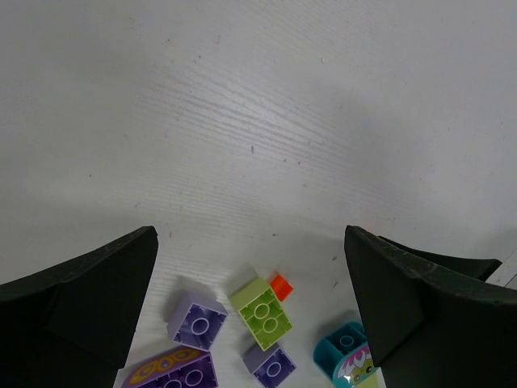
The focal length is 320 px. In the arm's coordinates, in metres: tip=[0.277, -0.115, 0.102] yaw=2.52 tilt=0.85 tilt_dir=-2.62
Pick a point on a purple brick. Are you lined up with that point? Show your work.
Purple brick: at (198, 318)
Going straight down, the gripper lands at: (199, 205)
Offset right in the picture ≈ -0.008 m
Offset up in the picture ≈ -0.078 m
Picture right, in the arm's axes = (cos(yaw), sin(yaw)) = (cos(2.52), sin(2.52)) = (-0.813, 0.582)
Picture up, in the arm's axes = (-sin(yaw), cos(yaw)) = (-0.582, -0.813)
Move = offset right * picture right + offset up * picture up = -0.008 * (-0.813, 0.582) + (-0.078) * (-0.582, -0.813) = (0.052, 0.059) m
Target = tip + move = (0.277, -0.115) + (0.052, 0.059) = (0.329, -0.056) m
Distance to move = sqrt(0.052^2 + 0.059^2) = 0.079 m
Lined up (within 0.02 m)? 0.079 >= 0.02, so no
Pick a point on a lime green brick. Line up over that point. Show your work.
Lime green brick: at (257, 305)
Going straight down, the gripper lands at: (199, 205)
Offset right in the picture ≈ 0.037 m
Offset up in the picture ≈ -0.078 m
Picture right, in the arm's axes = (cos(yaw), sin(yaw)) = (cos(2.52), sin(2.52)) = (-0.813, 0.582)
Picture up, in the arm's axes = (-sin(yaw), cos(yaw)) = (-0.582, -0.813)
Move = offset right * picture right + offset up * picture up = 0.037 * (-0.813, 0.582) + (-0.078) * (-0.582, -0.813) = (0.015, 0.085) m
Target = tip + move = (0.277, -0.115) + (0.015, 0.085) = (0.292, -0.030) m
Distance to move = sqrt(0.015^2 + 0.085^2) = 0.086 m
Lined up before moving (within 0.02 m)? 0.086 >= 0.02, so no
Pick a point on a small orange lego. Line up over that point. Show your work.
Small orange lego: at (280, 286)
Going straight down, the gripper lands at: (199, 205)
Offset right in the picture ≈ 0.067 m
Offset up in the picture ≈ -0.074 m
Picture right, in the arm's axes = (cos(yaw), sin(yaw)) = (cos(2.52), sin(2.52)) = (-0.813, 0.582)
Picture up, in the arm's axes = (-sin(yaw), cos(yaw)) = (-0.582, -0.813)
Move = offset right * picture right + offset up * picture up = 0.067 * (-0.813, 0.582) + (-0.074) * (-0.582, -0.813) = (-0.011, 0.099) m
Target = tip + move = (0.277, -0.115) + (-0.011, 0.099) = (0.266, -0.016) m
Distance to move = sqrt((-0.011)^2 + 0.099^2) = 0.100 m
Lined up before moving (within 0.02 m)? 0.100 >= 0.02, so no
